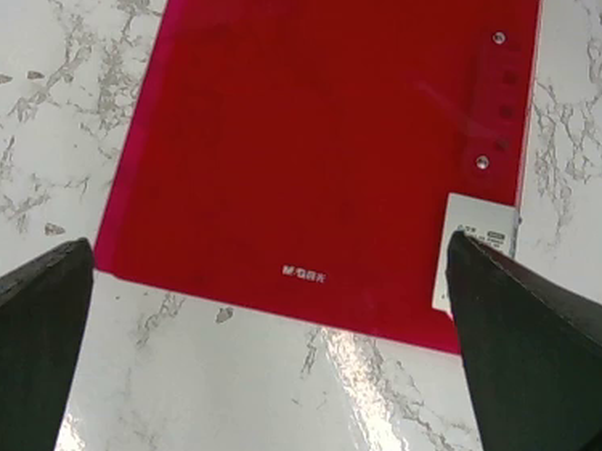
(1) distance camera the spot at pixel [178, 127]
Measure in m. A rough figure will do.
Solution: around 0.36 m
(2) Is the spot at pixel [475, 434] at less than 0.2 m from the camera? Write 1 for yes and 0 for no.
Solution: 0
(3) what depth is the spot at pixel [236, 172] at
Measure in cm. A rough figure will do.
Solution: around 36 cm
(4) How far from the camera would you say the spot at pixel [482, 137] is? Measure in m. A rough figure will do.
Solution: around 0.40 m
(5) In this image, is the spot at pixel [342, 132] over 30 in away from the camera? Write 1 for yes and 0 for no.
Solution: 0
